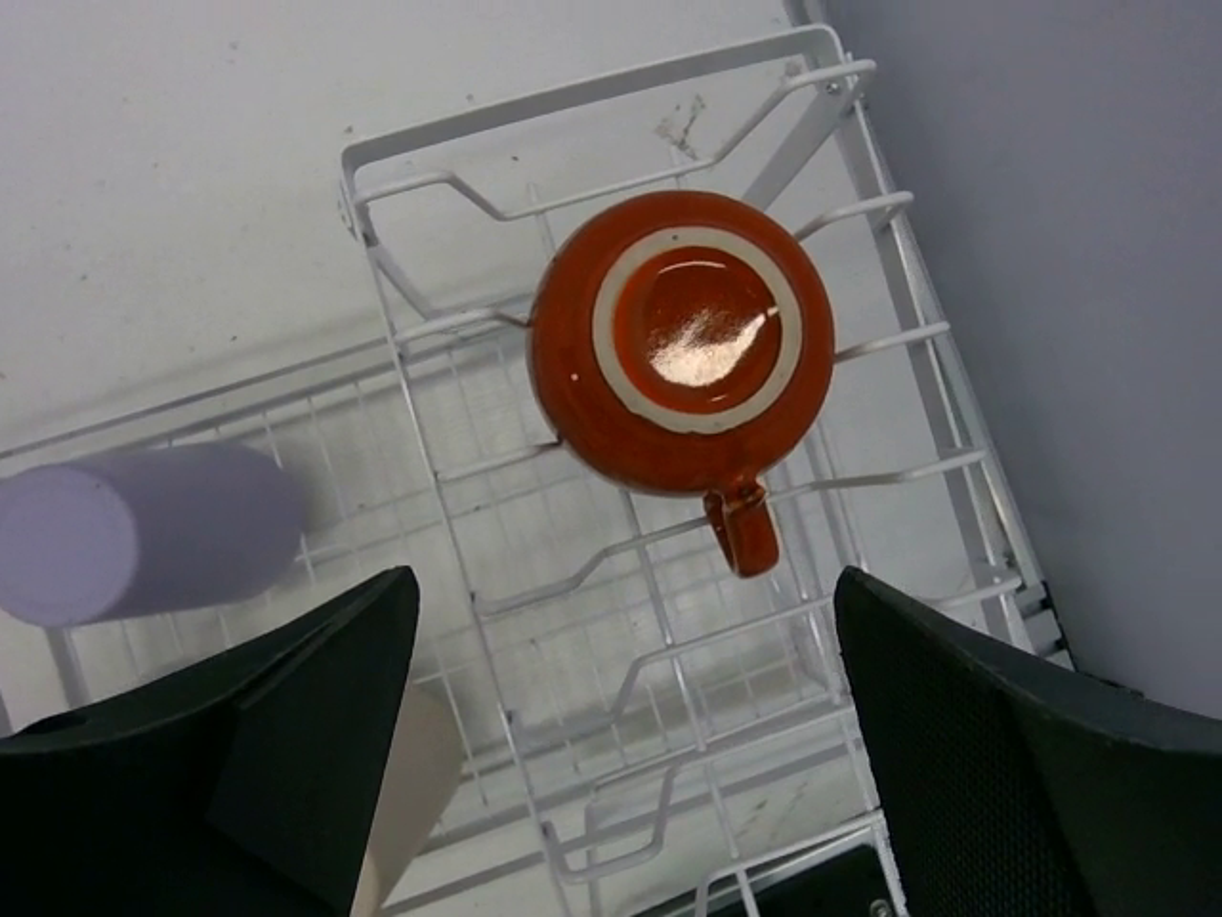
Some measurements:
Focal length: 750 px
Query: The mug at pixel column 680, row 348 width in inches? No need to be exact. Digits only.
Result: 3
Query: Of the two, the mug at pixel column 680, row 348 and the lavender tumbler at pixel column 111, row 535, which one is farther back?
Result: lavender tumbler
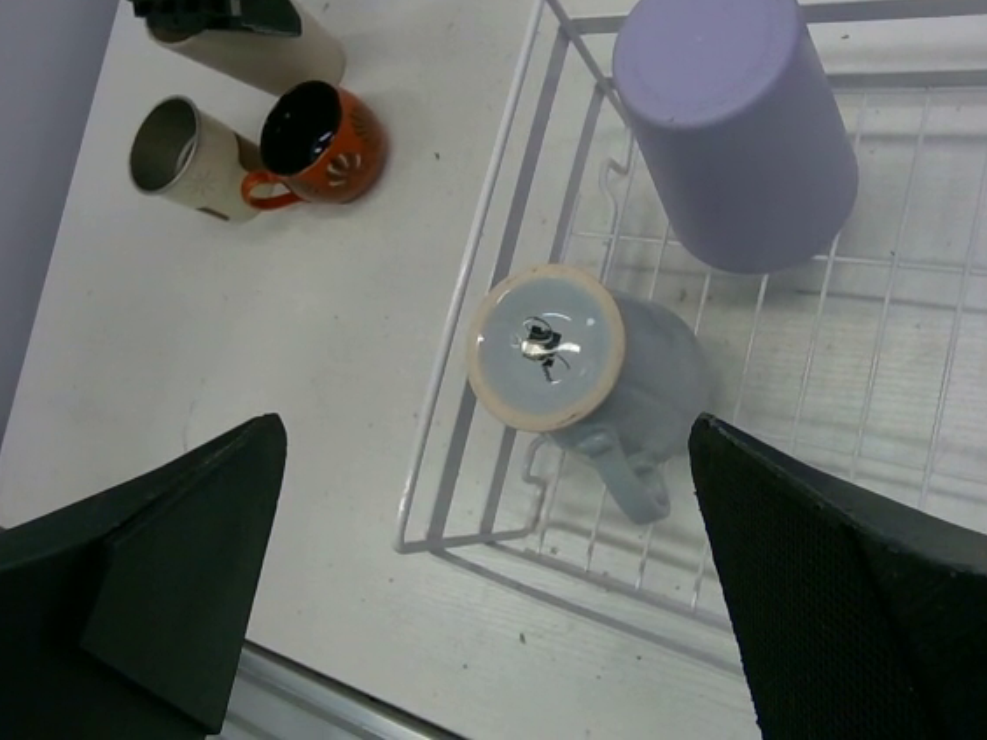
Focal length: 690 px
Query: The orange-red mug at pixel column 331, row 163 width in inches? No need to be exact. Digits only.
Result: 4
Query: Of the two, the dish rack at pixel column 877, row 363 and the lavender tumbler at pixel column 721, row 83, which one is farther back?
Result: dish rack
